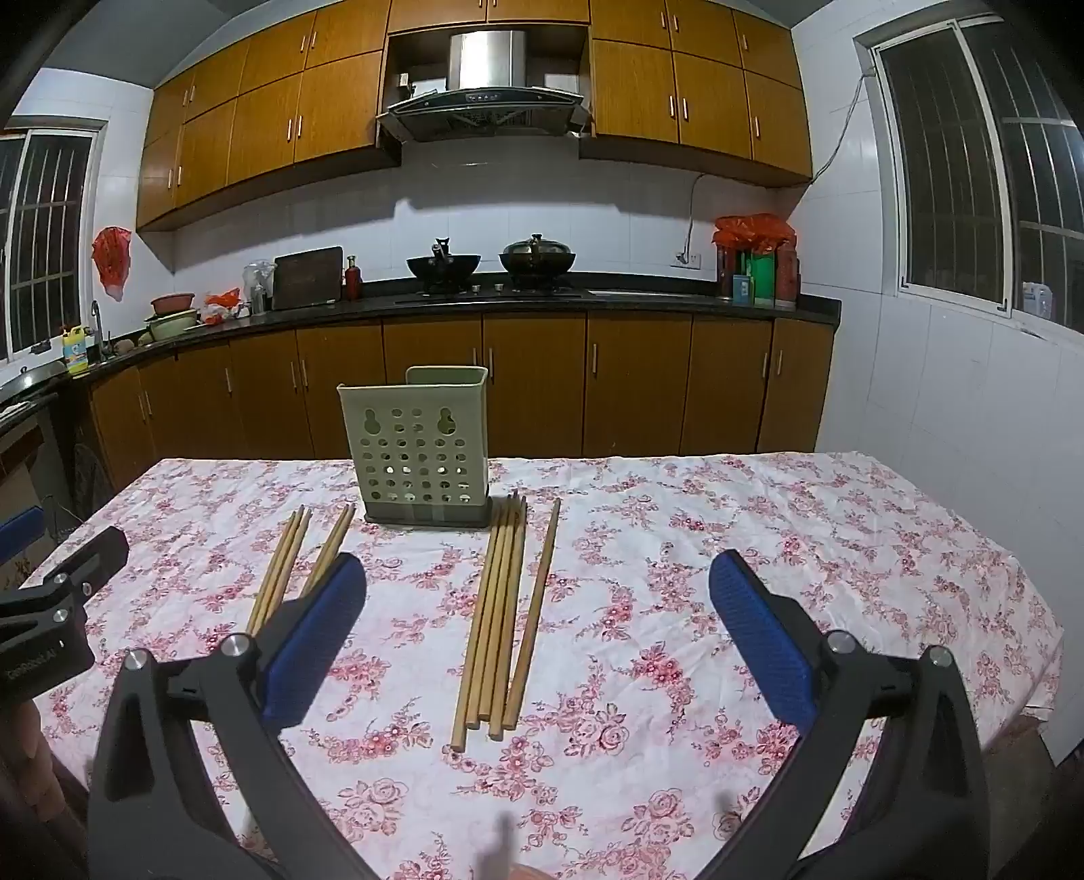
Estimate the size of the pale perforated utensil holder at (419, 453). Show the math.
Real size ≈ 15.6 cm
Edges: (413, 367), (414, 524)
Apparent size = √((414 − 413)² + (524 − 367)²) = 157 px
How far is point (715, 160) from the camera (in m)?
1.499
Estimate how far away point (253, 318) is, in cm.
162.8
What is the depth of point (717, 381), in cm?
157.6
